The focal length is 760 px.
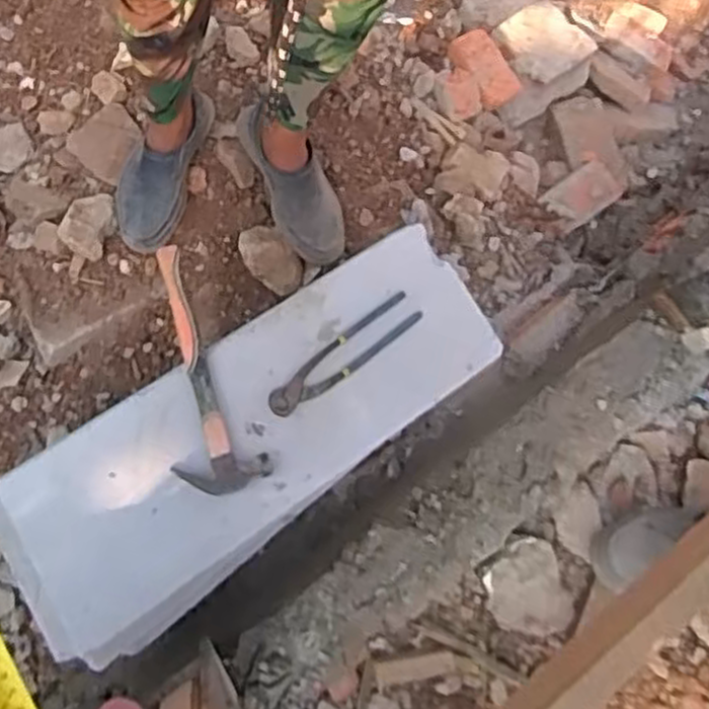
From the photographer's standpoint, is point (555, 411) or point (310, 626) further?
point (555, 411)

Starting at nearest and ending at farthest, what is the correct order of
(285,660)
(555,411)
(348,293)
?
(348,293) → (285,660) → (555,411)

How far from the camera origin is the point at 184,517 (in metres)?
0.89

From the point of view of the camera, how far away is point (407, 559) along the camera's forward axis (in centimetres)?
115.5

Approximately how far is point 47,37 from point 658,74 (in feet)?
4.40

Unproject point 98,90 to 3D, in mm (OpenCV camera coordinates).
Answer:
(-439, -447, 1186)

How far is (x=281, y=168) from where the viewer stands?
1.16 m

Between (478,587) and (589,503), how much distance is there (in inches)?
8.77

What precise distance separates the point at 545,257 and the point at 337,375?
0.72m

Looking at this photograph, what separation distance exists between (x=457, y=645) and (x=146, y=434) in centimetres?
67.0

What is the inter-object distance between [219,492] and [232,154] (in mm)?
580

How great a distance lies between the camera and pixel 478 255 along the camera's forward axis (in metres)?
1.46

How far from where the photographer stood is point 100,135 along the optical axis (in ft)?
3.86

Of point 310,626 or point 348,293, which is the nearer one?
point 348,293

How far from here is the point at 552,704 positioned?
2.214 ft

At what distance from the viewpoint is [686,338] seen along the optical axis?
124.6 cm

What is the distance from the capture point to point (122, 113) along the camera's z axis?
1.18 metres

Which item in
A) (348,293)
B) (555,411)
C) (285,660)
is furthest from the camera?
(555,411)

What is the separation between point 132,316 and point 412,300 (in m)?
0.46

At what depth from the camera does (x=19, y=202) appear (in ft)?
3.75

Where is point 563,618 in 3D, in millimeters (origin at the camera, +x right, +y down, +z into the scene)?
(296, 363, 1362)

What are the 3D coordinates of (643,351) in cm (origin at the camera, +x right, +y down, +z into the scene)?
(41.9, -2.7, 125.4)
